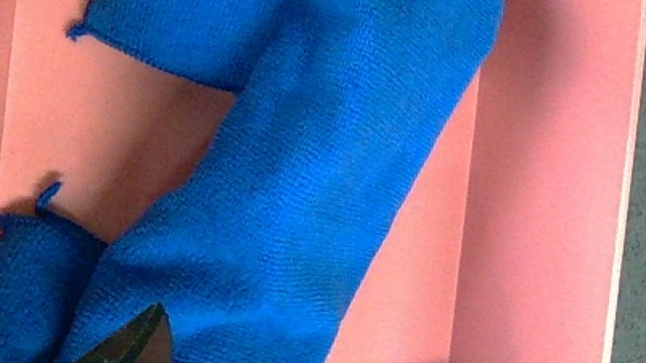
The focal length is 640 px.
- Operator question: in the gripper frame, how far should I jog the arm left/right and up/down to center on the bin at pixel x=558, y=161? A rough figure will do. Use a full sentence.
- The in-plane displacement from the gripper axis to the bin at pixel x=558, y=161 amounts to 8 centimetres to the right and 7 centimetres down.
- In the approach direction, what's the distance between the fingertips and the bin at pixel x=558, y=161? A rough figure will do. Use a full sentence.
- Along where the gripper points, the separation between its tips and the bin at pixel x=558, y=161 is 19 centimetres.
